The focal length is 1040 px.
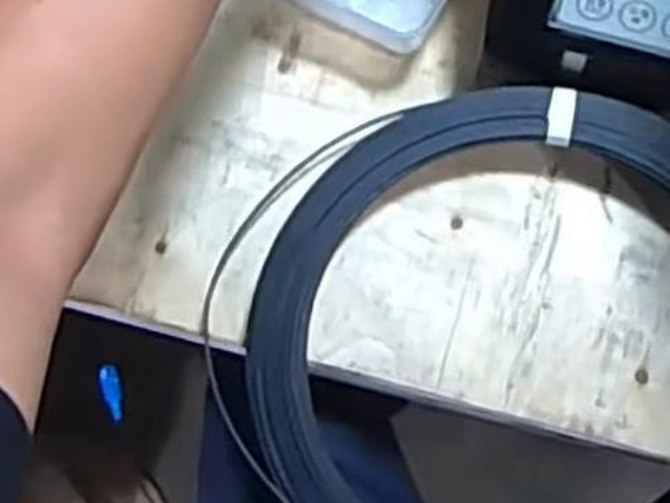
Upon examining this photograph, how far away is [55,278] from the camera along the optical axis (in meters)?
0.348

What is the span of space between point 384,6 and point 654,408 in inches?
11.67

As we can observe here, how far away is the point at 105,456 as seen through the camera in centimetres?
116.0

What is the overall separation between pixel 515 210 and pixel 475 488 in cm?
89.9

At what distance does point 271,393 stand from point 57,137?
11.71 inches

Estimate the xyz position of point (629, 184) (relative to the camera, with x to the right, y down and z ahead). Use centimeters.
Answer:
(18.1, -4.1, 63.0)

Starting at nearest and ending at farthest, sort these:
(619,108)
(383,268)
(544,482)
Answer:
(619,108) → (383,268) → (544,482)

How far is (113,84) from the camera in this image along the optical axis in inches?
13.81

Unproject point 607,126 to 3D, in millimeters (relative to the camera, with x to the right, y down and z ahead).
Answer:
(154, -71, 580)

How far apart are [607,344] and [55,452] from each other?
0.710m

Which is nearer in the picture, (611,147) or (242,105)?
(611,147)

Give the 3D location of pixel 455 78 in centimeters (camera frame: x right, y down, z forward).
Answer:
(7.7, -11.0, 65.8)

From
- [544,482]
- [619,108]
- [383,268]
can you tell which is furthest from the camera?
[544,482]

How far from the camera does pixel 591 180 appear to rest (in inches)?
24.95

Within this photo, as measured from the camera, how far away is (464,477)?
1.458 m

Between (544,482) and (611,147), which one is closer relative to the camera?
(611,147)

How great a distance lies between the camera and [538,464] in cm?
144.5

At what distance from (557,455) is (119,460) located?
619 millimetres

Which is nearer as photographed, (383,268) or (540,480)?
(383,268)

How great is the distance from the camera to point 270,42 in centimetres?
67.1

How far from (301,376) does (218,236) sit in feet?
0.350

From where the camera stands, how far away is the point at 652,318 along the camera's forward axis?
0.616m

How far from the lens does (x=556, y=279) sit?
2.060ft
